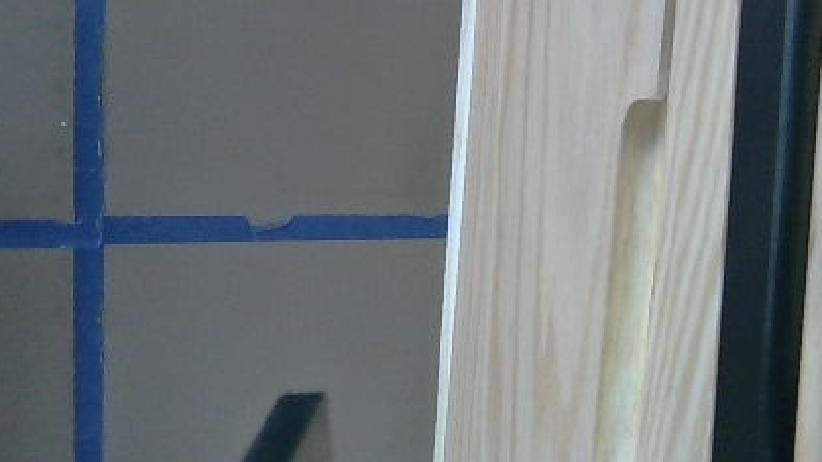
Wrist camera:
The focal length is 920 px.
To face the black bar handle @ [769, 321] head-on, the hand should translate 2.2 cm right and 2.6 cm up.
